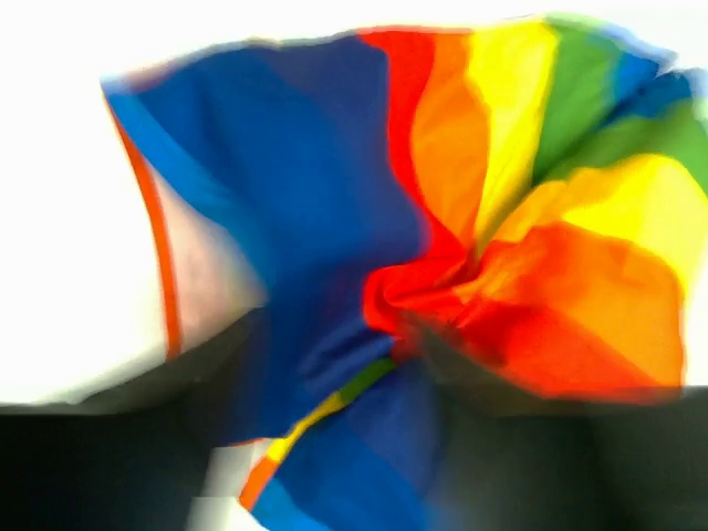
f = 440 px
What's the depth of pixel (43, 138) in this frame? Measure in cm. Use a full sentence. Relative to the camera, pixel (43, 138) sits at a depth of 31.7 centimeters.
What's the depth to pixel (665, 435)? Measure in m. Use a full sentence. Measured from the camera, pixel (665, 435) is 0.032 meters away.
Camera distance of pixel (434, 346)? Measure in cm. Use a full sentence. Seen from the camera, pixel (434, 346) lies at a depth of 10.8 centimeters.
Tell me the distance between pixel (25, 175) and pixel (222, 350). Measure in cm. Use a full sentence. The straight-line distance between pixel (25, 175) and pixel (222, 350) is 31.2 centimeters.
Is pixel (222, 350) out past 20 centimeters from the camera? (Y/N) N
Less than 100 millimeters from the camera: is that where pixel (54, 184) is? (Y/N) N
